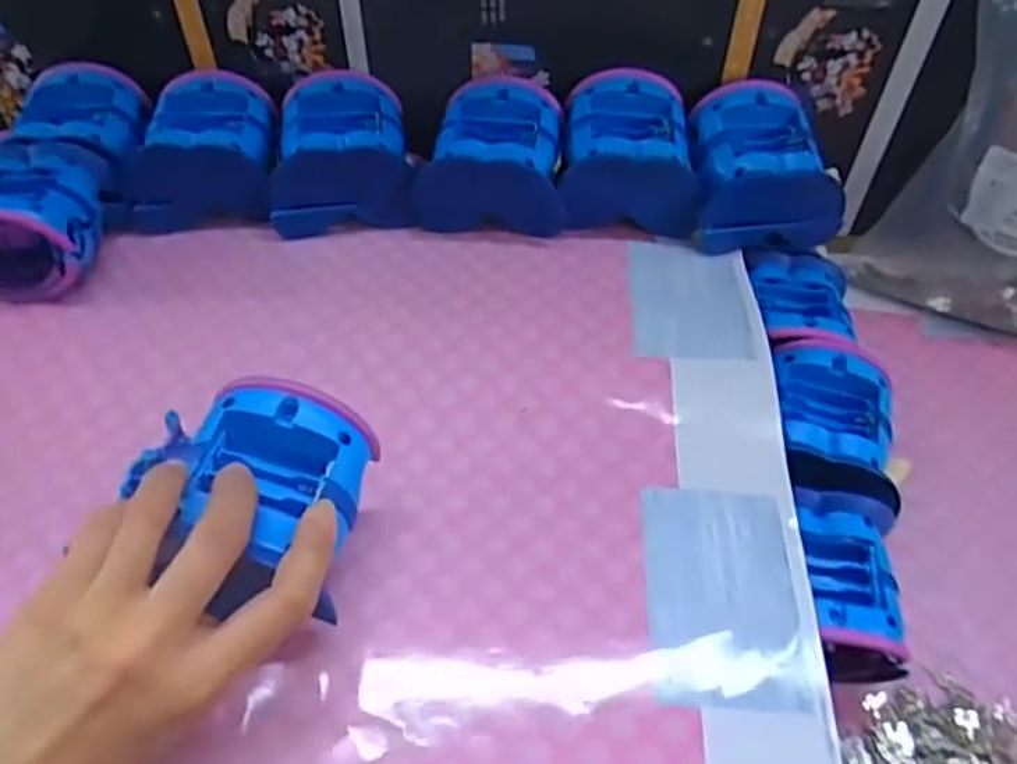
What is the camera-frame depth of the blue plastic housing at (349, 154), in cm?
53.2
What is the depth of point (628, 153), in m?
0.493
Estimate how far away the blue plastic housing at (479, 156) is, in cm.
52.7
